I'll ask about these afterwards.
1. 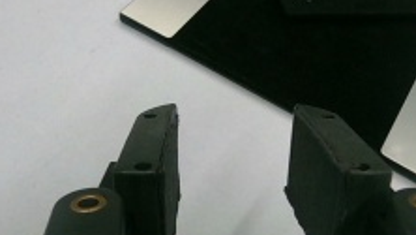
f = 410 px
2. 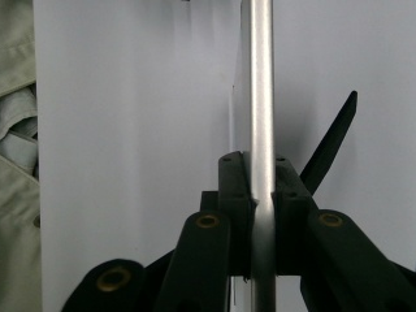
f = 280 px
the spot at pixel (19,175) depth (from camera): 29.7 centimeters
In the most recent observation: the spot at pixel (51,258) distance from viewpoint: 25.5 centimeters
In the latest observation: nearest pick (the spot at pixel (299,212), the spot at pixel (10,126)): the spot at pixel (299,212)
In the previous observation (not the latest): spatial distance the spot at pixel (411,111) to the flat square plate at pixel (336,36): 5.1 centimeters
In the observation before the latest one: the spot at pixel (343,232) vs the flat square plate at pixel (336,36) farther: the flat square plate at pixel (336,36)
